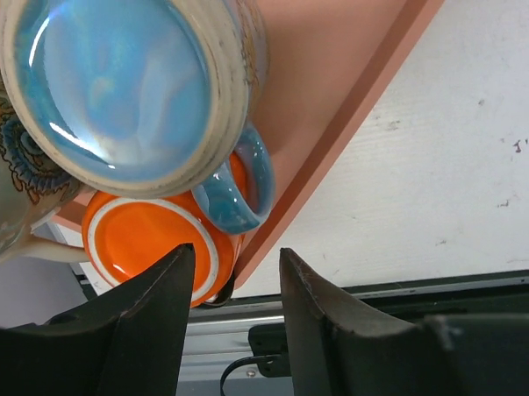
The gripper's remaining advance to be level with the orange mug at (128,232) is 20 millimetres.
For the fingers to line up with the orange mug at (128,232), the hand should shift 54 millimetres to the left.
